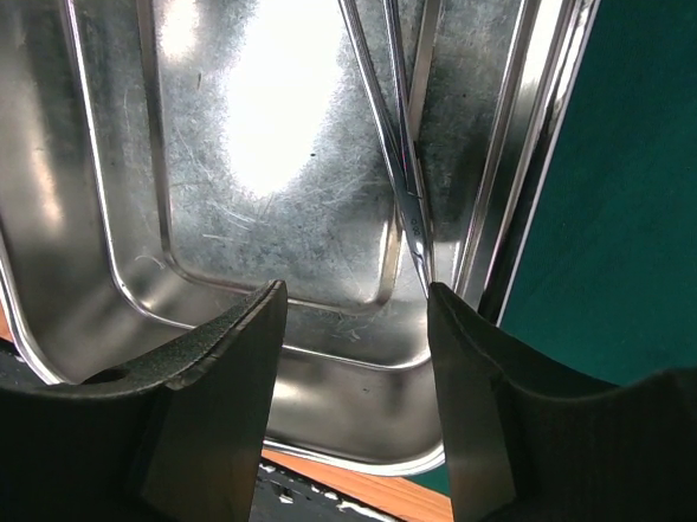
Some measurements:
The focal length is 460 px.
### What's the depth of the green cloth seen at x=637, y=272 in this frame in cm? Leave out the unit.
16.0

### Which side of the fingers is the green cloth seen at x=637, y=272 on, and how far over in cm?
9.8 right

